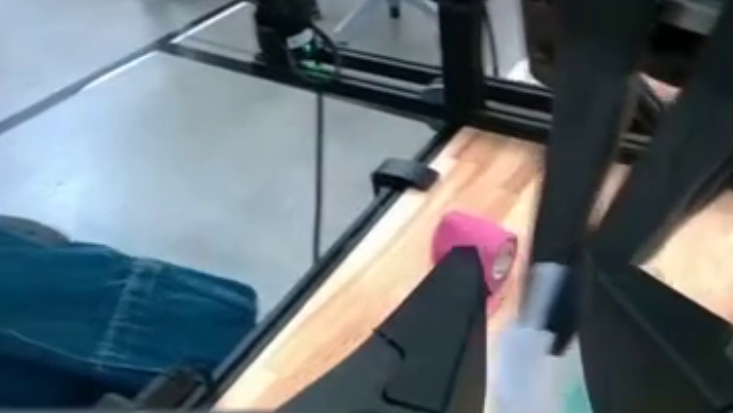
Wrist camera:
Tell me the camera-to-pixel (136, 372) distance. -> 49.6 centimeters
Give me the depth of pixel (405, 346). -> 7.1 centimeters
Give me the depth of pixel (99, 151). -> 213.4 centimeters
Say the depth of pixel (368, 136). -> 200.3 centimeters
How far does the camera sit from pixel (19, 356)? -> 47.3 centimeters
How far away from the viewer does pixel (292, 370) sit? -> 47.5 centimeters
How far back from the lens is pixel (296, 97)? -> 224.4 centimeters
